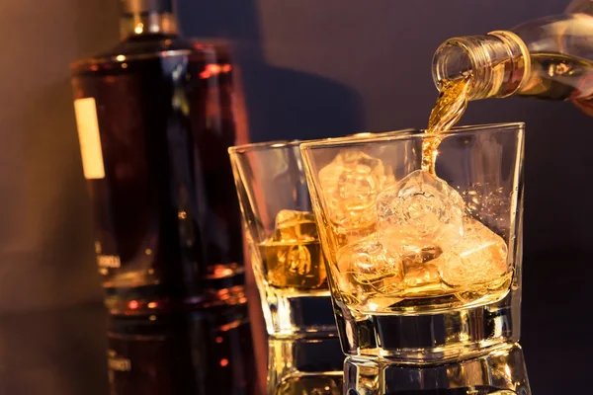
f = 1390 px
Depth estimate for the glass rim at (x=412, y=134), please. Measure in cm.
Roughly 54 cm.
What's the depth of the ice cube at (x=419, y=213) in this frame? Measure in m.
Roughly 0.54 m.
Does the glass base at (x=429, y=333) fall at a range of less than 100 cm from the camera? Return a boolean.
True
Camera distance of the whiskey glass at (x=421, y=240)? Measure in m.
Roughly 0.54 m.
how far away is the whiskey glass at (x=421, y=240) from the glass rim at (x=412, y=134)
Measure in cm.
Roughly 4 cm.
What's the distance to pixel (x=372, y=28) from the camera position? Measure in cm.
Roughly 79 cm.
